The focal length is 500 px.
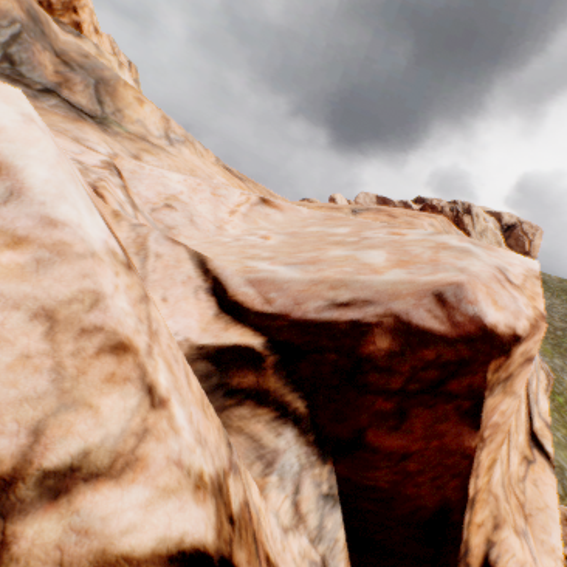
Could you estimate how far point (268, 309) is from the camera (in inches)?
260

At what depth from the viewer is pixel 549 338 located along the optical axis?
62.4m

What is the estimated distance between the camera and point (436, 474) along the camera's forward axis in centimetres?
632

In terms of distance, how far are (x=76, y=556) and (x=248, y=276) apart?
14.5 ft

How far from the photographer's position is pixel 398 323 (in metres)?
6.14

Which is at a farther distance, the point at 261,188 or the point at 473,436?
the point at 261,188

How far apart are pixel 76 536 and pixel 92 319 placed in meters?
1.41

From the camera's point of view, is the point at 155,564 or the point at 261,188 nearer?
the point at 155,564

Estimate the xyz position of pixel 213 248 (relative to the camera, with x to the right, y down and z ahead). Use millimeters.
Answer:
(-1173, -579, 8628)

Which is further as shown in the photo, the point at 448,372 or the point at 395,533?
the point at 395,533

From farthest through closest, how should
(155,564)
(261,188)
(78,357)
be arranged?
(261,188) > (78,357) > (155,564)

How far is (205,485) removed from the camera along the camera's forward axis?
3736mm

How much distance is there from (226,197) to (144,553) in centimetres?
863

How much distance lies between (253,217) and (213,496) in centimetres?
772

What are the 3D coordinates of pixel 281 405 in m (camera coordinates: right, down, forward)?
(-0.01, 1.45, 5.83)

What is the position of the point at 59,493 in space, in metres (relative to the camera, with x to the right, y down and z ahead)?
(-1.35, 1.29, 3.08)

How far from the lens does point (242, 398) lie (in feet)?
19.2

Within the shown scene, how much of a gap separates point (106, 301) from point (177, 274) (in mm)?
2827

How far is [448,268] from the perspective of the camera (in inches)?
264

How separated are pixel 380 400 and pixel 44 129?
461cm

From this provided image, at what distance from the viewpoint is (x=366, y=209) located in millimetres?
16396

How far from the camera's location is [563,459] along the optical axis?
3221 cm

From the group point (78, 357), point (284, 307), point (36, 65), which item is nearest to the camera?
point (78, 357)
